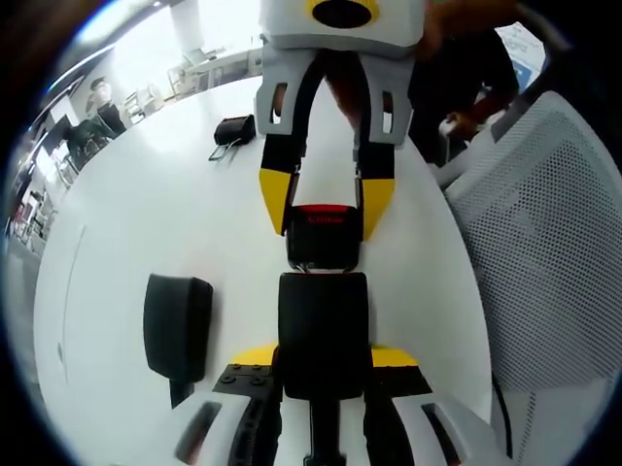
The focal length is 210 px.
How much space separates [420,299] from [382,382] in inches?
3.35

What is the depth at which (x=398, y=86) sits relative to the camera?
0.09m

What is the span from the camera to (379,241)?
0.508 ft

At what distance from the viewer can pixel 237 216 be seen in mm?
167

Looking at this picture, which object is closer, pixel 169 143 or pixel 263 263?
pixel 263 263

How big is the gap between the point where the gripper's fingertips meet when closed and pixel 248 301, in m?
0.06

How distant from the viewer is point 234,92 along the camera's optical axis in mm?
313

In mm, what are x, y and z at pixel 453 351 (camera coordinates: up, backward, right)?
(-77, -114, 98)

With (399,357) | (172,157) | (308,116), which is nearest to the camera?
(399,357)

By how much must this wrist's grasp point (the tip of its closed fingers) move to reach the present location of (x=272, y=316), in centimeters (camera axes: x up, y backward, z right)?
(1.1, -1.5, -3.6)

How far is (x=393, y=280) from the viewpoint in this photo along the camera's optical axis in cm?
14.1

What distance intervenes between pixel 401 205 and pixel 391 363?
0.14 m

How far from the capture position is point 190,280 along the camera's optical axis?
11.5 cm

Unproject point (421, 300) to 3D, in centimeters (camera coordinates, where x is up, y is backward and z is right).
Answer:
(-3.9, -13.3, 7.3)

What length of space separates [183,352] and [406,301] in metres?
0.15

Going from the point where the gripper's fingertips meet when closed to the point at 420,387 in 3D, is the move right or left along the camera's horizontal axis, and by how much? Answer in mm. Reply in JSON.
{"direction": "right", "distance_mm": 34}

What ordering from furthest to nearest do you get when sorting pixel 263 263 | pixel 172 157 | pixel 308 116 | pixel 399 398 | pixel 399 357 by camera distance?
pixel 172 157 > pixel 263 263 > pixel 308 116 > pixel 399 357 > pixel 399 398

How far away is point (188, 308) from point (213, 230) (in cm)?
7.6

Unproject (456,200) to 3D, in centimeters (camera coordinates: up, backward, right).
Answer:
(4.9, -17.9, 14.3)

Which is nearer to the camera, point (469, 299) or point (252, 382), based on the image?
point (252, 382)

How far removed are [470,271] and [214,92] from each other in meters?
0.57

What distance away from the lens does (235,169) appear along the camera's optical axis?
0.19 metres

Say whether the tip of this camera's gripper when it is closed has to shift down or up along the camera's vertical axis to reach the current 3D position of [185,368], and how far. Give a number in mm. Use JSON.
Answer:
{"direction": "down", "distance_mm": 19}

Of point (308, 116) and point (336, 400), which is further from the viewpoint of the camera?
point (308, 116)

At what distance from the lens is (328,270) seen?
0.465 feet

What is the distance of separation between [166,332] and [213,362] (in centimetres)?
3.9

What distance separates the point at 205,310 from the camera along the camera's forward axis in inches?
4.74
